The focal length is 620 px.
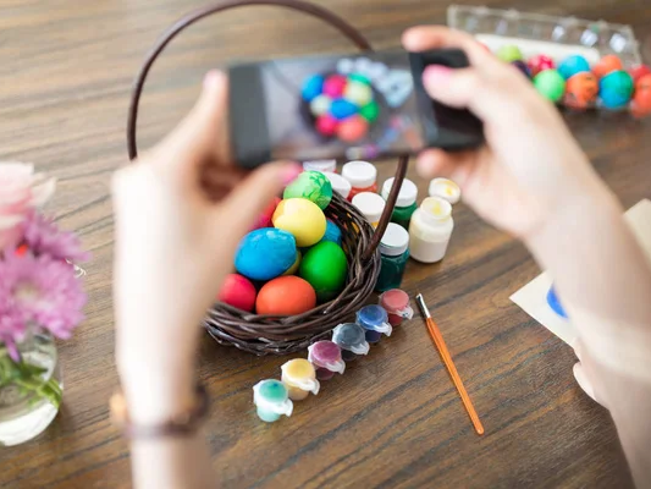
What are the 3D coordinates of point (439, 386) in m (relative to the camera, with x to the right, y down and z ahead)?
(0.13, 0.16, 0.71)

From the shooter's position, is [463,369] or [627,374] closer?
[627,374]

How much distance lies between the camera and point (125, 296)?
43cm

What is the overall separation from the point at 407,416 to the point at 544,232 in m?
0.26

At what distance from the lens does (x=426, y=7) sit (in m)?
1.36

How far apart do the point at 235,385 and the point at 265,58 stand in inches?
27.4

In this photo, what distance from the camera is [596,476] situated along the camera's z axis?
0.65 metres

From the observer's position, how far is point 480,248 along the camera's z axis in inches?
34.6

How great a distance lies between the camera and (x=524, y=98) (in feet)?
1.77

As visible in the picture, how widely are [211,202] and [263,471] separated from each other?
281mm

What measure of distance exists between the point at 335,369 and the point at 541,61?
77 cm

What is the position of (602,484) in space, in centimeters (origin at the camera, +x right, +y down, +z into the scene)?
(29, 25, 64)

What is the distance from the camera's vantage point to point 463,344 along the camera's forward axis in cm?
75

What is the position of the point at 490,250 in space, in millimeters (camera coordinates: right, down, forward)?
(234, 8, 879)

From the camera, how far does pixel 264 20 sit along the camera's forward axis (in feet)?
4.15

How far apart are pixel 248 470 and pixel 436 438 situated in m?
0.20

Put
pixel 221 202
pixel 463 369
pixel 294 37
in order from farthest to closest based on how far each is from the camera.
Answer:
pixel 294 37 → pixel 463 369 → pixel 221 202

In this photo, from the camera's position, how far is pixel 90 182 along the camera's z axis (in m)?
0.89

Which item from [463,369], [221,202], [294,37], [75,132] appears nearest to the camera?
[221,202]

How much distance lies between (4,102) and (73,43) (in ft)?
0.70

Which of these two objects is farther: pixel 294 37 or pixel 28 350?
pixel 294 37

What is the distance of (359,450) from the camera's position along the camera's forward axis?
646mm

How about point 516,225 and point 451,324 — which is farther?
point 451,324
